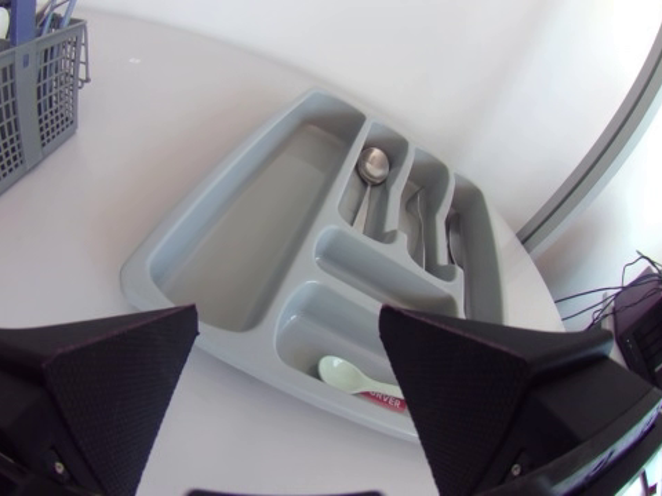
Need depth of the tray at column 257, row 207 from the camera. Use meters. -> Approximately 0.267 m
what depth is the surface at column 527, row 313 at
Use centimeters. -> Approximately 37.9 cm
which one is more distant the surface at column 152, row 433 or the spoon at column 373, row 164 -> The spoon at column 373, row 164
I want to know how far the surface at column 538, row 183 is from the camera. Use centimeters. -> Approximately 69.5 cm
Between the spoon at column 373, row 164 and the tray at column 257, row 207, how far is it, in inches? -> Approximately 6.9 in
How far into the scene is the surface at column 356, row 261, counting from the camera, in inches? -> Approximately 9.3 in
